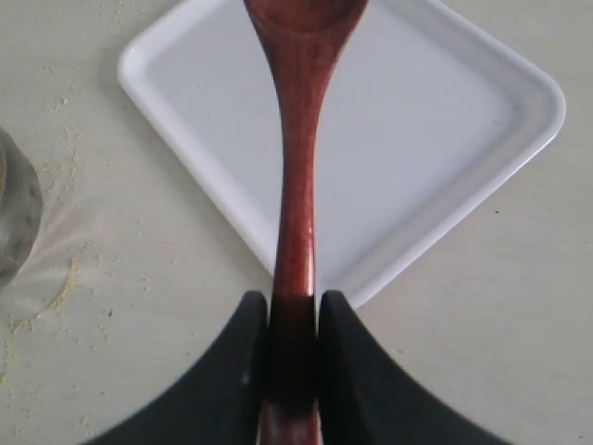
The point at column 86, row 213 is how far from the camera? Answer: About 0.317 metres.
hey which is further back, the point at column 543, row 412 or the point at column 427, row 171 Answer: The point at column 427, row 171.
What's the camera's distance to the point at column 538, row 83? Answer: About 0.277 metres.
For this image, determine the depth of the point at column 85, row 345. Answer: About 0.280 metres.
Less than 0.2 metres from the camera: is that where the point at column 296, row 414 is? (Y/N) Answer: Y.
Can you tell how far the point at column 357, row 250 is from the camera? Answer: About 0.268 metres.
